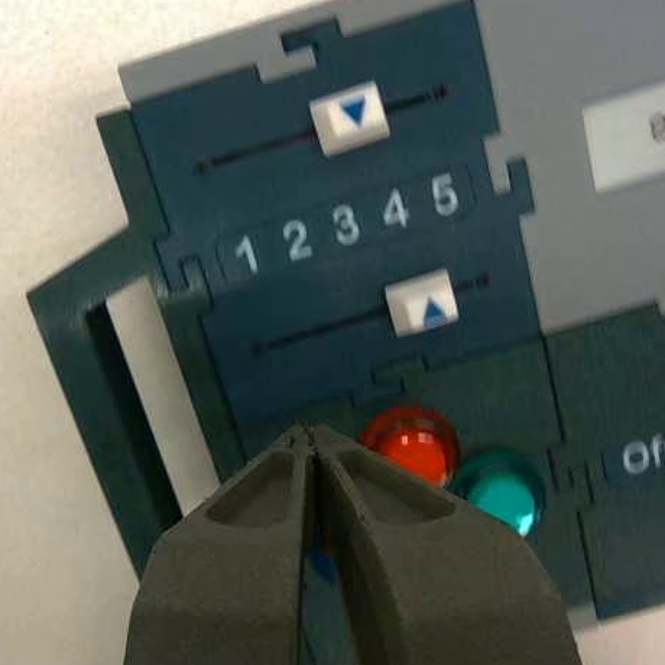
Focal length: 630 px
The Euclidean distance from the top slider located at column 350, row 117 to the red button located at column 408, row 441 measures 96 millimetres.
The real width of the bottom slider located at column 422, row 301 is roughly 19 millimetres.
